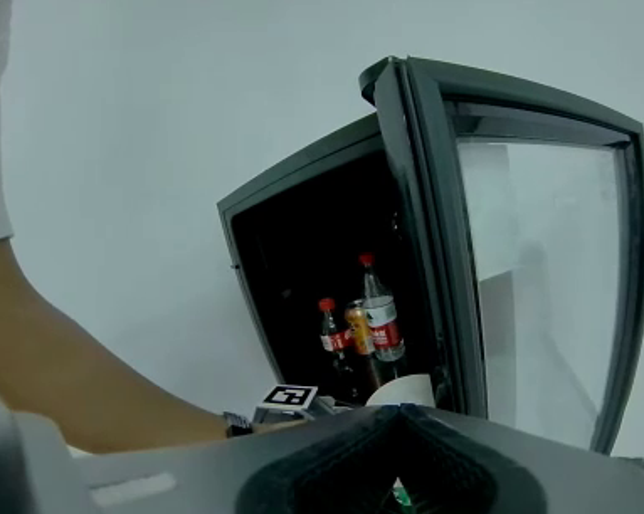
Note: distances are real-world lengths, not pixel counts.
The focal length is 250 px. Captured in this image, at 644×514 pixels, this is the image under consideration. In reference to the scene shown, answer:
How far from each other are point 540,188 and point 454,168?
134mm

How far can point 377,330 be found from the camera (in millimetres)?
476

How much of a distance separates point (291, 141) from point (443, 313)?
0.76 meters

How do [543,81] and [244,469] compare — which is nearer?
[244,469]

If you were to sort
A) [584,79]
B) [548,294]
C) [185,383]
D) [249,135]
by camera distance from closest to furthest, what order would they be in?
[548,294] → [584,79] → [185,383] → [249,135]

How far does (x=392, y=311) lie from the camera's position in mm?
471

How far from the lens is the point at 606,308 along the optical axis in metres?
0.21

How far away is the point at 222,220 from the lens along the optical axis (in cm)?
45.0

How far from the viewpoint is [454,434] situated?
0.07 meters

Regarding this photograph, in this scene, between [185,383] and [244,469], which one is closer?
[244,469]

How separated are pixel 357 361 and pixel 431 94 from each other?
1.652ft

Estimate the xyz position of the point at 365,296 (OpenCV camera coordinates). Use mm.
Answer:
(84, 78, 494)

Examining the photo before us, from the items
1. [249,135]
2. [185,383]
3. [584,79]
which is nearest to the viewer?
[584,79]

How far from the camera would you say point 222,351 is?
28.64 inches

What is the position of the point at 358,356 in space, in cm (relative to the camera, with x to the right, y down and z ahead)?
(7.3, 21.8, 52.7)

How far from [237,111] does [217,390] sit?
33.38 inches

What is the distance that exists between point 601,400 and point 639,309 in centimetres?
20.1

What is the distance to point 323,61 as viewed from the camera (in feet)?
2.31

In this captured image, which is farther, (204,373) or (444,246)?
(204,373)

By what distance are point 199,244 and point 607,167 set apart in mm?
884

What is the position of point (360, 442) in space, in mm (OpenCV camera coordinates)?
(9, 62, 72)

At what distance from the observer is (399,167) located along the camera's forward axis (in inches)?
5.62

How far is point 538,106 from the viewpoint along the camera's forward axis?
0.13 m
